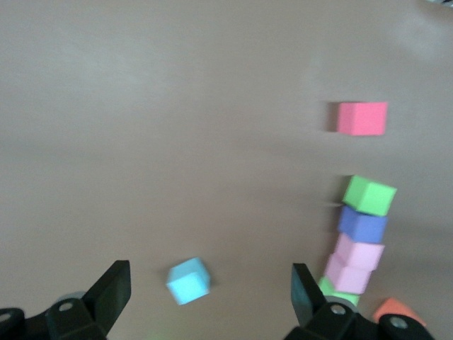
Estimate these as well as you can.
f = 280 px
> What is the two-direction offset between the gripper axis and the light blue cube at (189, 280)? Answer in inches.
You'd move 2.8in to the left and 7.5in down.
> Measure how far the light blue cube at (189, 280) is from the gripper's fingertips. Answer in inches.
It measures 16.9in.
